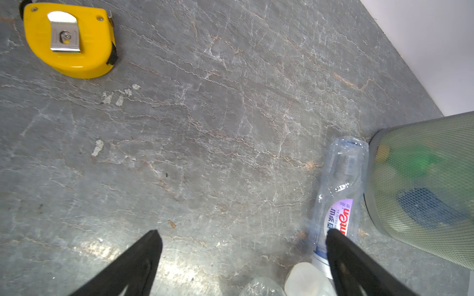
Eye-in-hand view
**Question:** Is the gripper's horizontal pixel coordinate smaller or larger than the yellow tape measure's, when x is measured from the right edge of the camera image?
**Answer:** smaller

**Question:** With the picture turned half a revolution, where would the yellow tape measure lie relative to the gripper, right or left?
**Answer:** right

